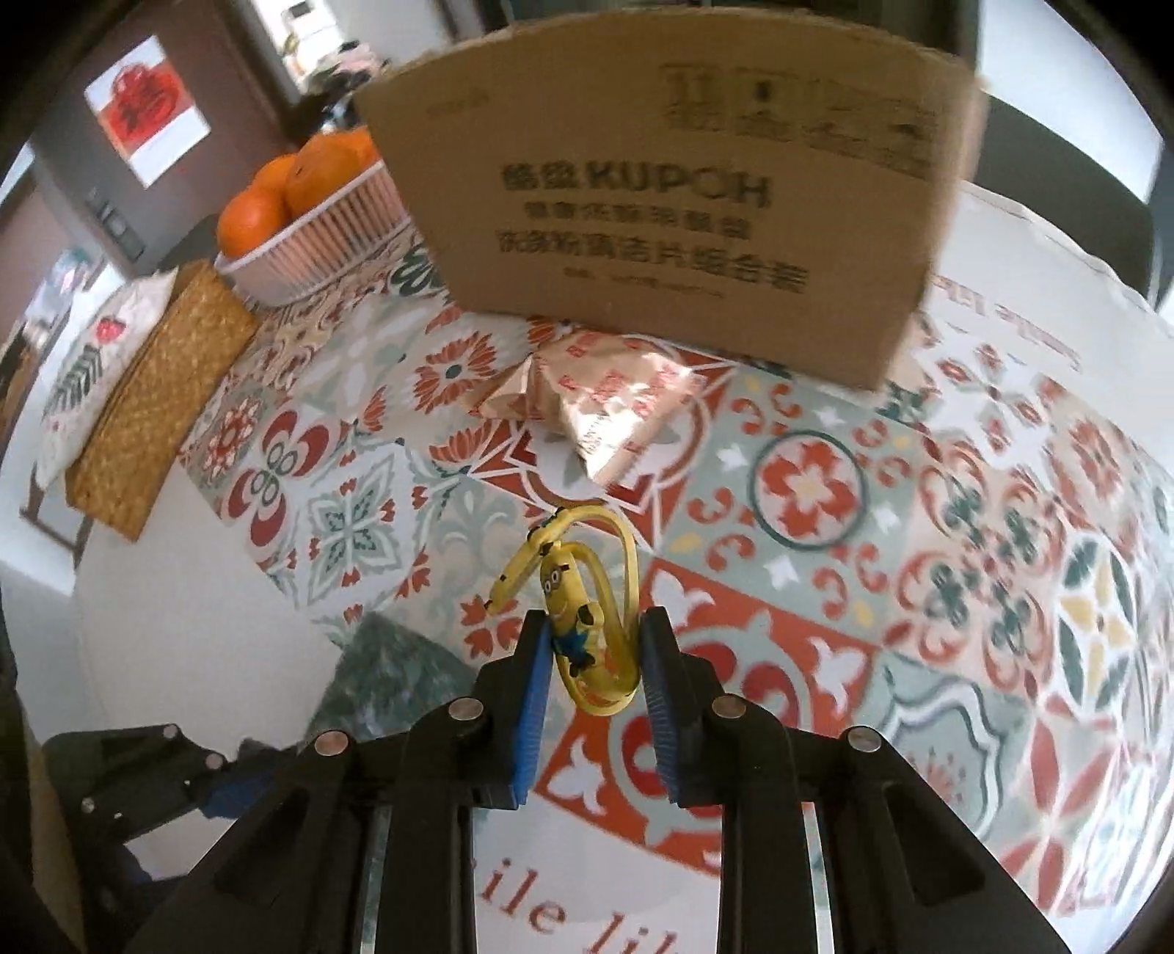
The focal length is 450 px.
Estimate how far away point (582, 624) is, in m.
0.108
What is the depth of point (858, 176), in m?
0.090
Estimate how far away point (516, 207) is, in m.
0.158
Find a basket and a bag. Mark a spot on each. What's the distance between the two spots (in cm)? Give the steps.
Basket: pixel (322, 227), depth ≈ 26.3 cm
Bag: pixel (609, 396), depth ≈ 17.1 cm
Gap in the image plane ≈ 28.8 cm
Depth gap = 26.3 − 17.1 = 9.2 cm
Total distance = √(gap in the image plane² + depth gap²) = √(28.8² + 9.2²) = 30.2 cm
